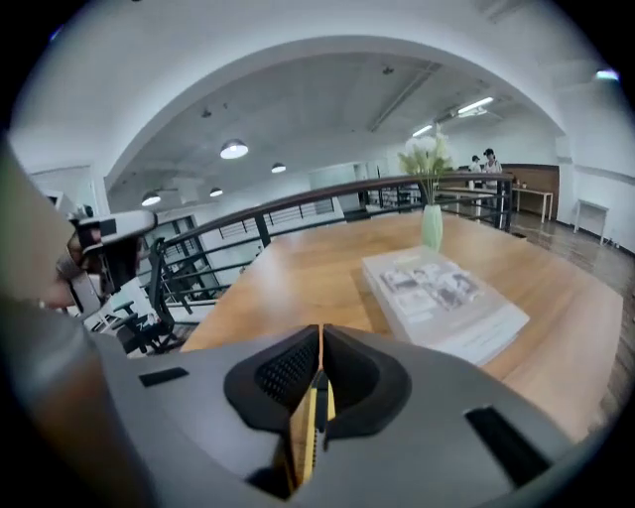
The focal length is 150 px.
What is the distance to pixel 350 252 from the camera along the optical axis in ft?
1.675

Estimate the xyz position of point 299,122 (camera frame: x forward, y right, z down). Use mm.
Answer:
(3843, -642, -4108)

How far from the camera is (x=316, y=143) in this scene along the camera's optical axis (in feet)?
16.629

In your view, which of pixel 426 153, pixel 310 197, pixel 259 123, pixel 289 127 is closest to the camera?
pixel 426 153

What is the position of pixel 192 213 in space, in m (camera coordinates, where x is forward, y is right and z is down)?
(5.086, -5.283, -1.627)

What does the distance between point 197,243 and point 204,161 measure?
347.6 cm

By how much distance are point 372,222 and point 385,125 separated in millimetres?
6372

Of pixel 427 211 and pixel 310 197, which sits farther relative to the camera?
pixel 310 197

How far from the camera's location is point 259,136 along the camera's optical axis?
3.973m

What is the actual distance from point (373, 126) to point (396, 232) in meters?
6.333

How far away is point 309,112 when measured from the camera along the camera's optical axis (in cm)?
341.9

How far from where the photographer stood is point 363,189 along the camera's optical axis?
0.961 m

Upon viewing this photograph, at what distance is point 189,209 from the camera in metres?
4.779

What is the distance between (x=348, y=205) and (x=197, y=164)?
7044 millimetres

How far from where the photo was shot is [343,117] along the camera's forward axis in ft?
13.056

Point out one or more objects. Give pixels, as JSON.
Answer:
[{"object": "knife", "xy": [312, 428]}]

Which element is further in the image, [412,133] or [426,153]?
[412,133]

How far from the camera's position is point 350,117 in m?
4.025
